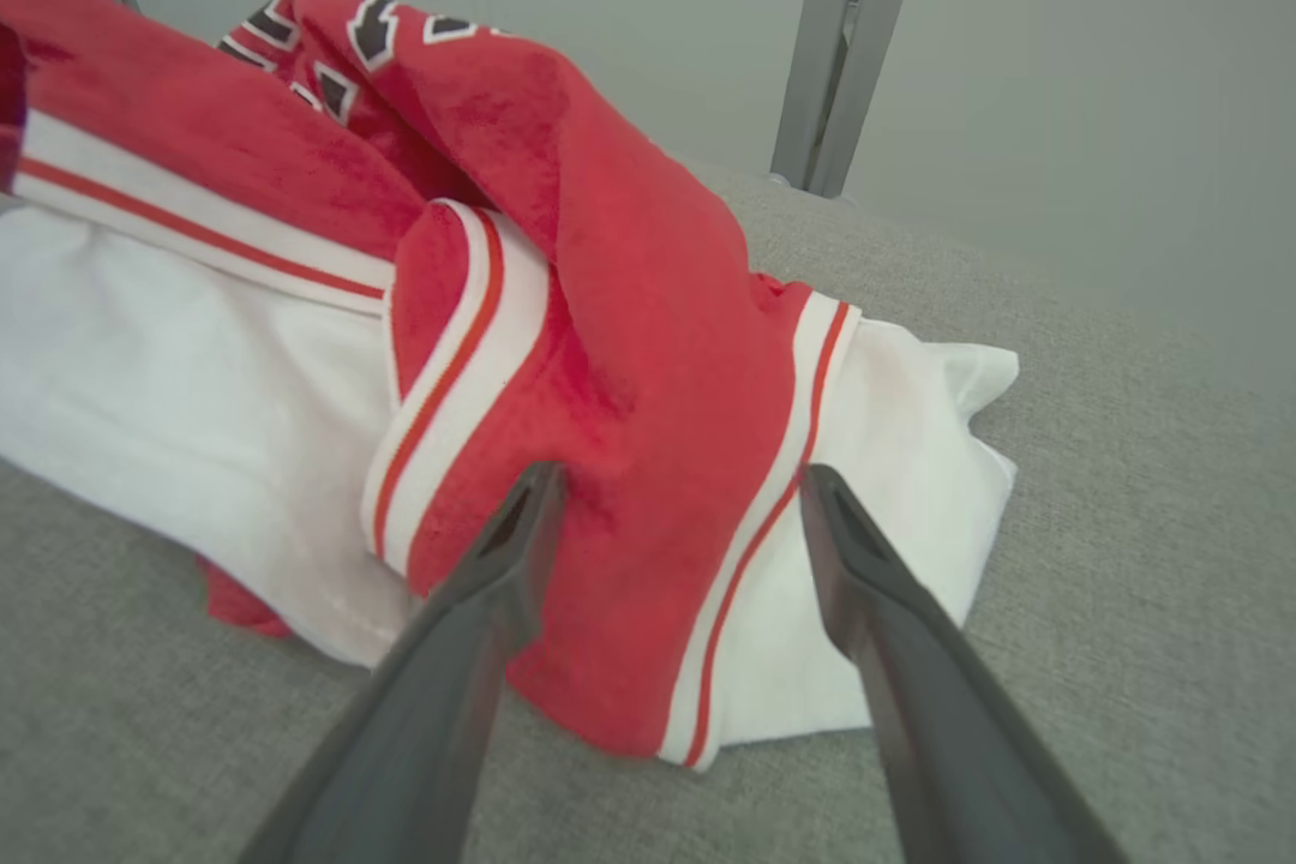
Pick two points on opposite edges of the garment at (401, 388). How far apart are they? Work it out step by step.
Real span ≈ 12.3 cm
Endpoints: (272, 608), (583, 79)
Apparent span = sqrt((583 - 272)^2 + (608 - 79)^2) = 614 px
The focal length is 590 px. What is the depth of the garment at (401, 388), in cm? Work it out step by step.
Depth = focal length * real span / apparent span = 590 * 12.3 / 614 = 11.8 cm
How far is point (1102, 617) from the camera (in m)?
0.15
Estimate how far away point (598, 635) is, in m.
0.10
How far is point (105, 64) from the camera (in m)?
0.12
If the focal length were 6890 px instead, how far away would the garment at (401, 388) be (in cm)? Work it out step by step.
Depth = focal length * real span / apparent span = 6890 * 12.3 / 614 = 138.0 cm
